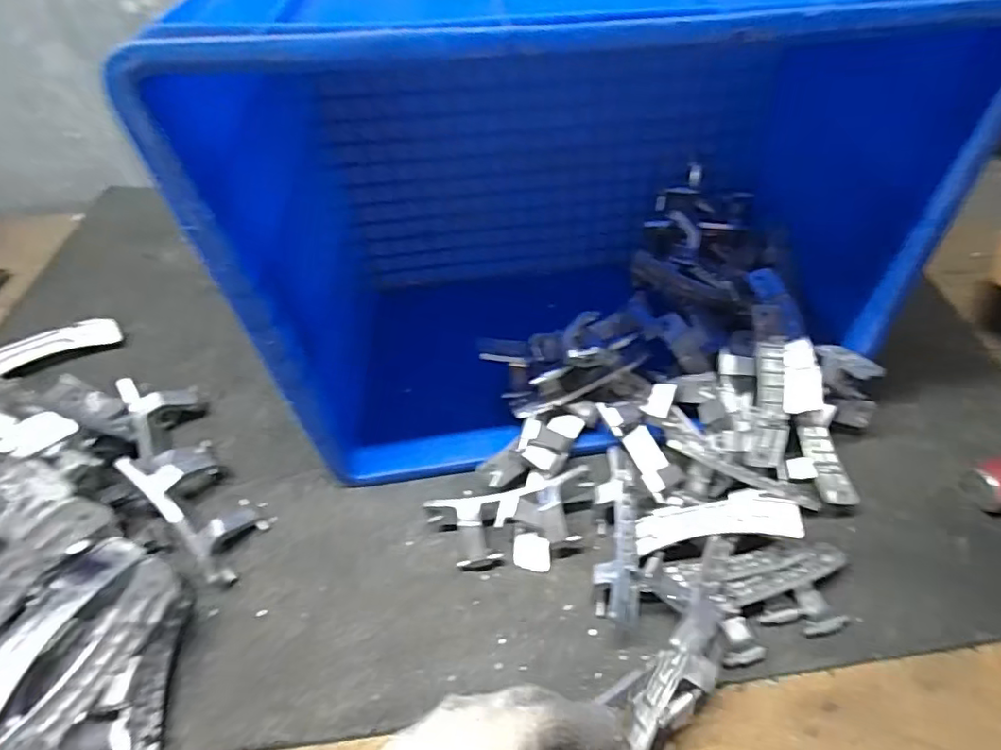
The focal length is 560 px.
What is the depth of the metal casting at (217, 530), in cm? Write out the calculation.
Opposite edges: (125, 457), (229, 586)
Actual size ≈ 15.3 cm
Size in pixels = √((229 − 125)² + (586 − 457)²) = 166 px
Distance from the camera = focal length × actual size / size in pixels = 560 × 15.3 / 166 = 51.6 cm
